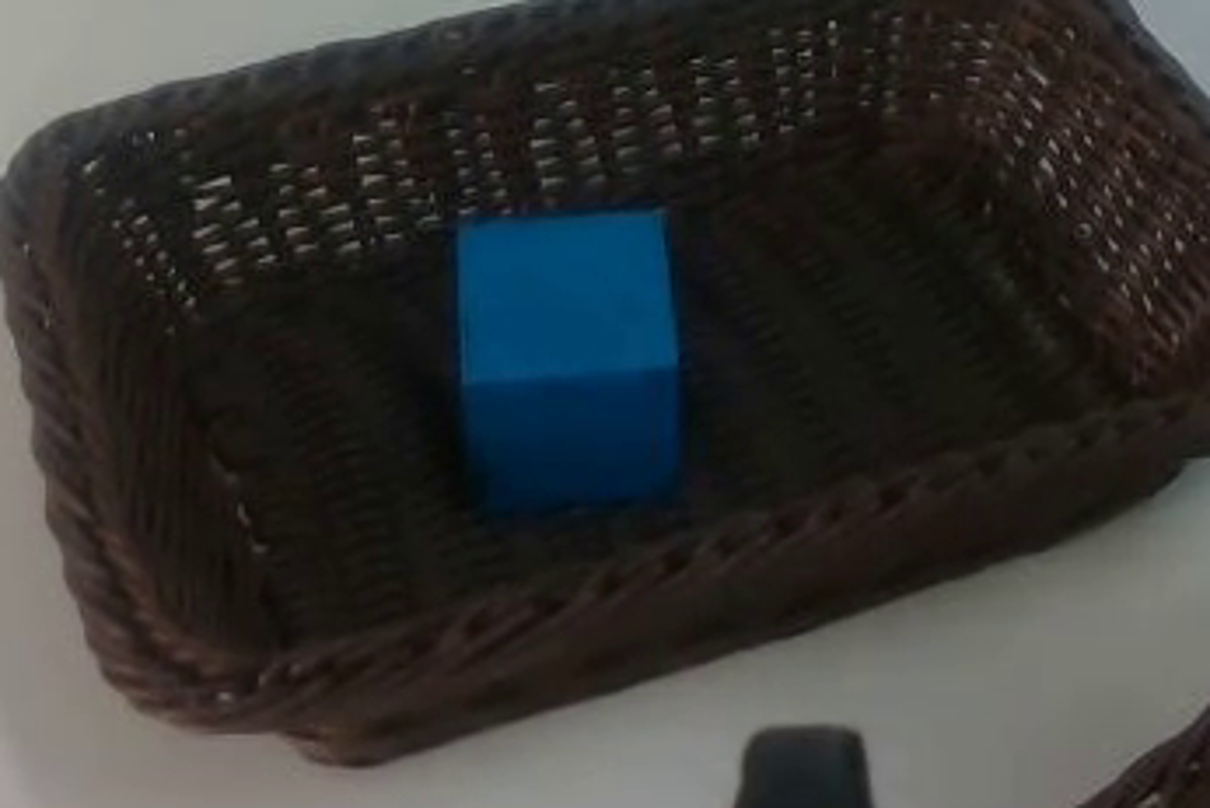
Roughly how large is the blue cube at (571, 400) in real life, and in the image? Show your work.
Physical span ≈ 7.0 cm
Edge pixels: (559, 216), (578, 506)
Span in the image = √((578 - 559)² + (506 - 216)²) = 291 px
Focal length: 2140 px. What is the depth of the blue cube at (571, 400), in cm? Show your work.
Distance = focal length × physical span / span in the image = 2140 × 7.0 / 291 = 51.5 cm
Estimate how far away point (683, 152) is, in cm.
59.1
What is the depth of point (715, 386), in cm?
54.8
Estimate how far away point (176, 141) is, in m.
0.538
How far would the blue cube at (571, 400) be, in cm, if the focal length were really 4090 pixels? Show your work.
Distance = focal length × physical span / span in the image = 4090 × 7.0 / 291 = 98.4 cm
